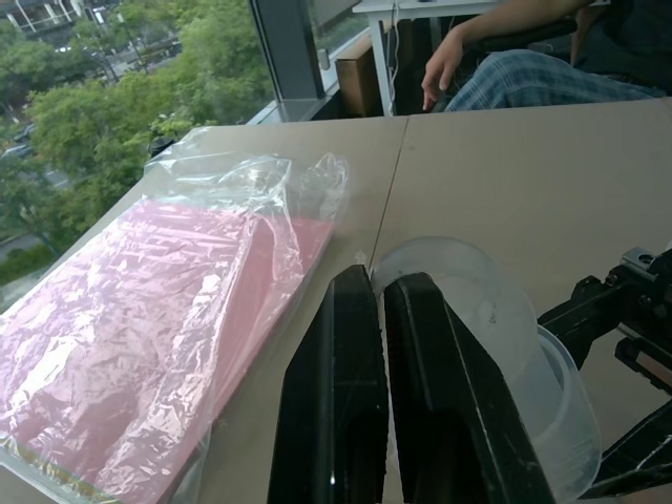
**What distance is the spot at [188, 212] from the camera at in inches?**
about 18.2 inches

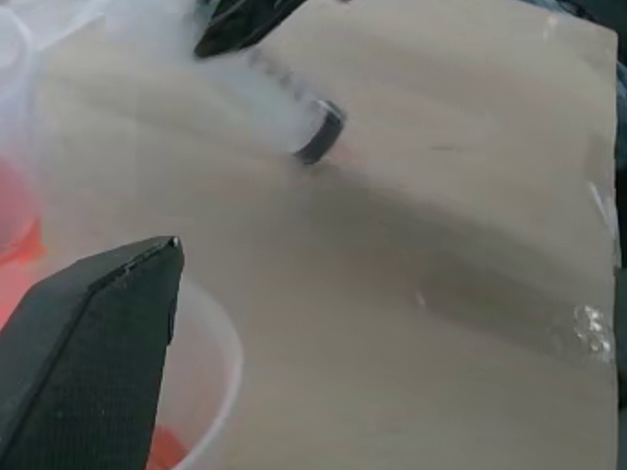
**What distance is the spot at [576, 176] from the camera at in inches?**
about 16.5 inches

